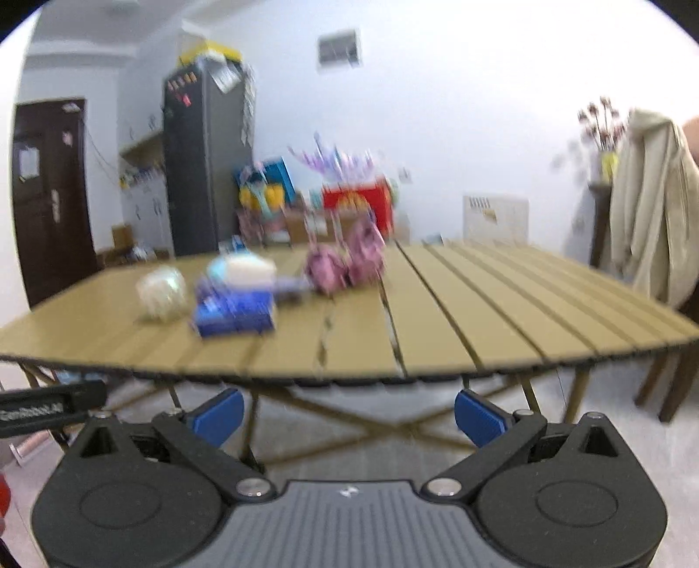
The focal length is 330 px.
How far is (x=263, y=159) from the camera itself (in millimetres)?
2368

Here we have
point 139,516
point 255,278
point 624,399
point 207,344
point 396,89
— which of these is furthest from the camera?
point 396,89

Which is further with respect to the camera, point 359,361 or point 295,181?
point 295,181

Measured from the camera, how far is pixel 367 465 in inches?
29.43

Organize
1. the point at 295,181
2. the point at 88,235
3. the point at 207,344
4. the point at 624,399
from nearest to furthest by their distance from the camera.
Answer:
the point at 207,344 < the point at 624,399 < the point at 295,181 < the point at 88,235

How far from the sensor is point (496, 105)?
1625 mm

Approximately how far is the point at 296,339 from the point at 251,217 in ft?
6.973

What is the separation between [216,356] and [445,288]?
0.945 feet

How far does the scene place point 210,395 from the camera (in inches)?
40.98

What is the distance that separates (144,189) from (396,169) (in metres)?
2.493

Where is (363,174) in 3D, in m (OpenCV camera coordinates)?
(0.085, -0.960, 2.060)

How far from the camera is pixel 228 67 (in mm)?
1866

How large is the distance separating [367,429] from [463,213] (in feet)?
6.471

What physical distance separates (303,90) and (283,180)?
769mm

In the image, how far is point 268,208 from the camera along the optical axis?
2.121m

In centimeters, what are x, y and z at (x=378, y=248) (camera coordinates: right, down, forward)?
(3.4, -8.4, 39.7)

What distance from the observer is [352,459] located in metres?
0.771

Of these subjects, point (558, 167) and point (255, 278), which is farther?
point (558, 167)

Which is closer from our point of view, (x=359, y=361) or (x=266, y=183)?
(x=359, y=361)

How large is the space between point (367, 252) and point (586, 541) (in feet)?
1.278

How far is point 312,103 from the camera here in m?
2.061

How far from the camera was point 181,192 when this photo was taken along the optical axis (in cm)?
211.7

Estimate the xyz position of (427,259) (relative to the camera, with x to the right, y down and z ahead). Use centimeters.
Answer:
(13.6, -10.1, 56.5)
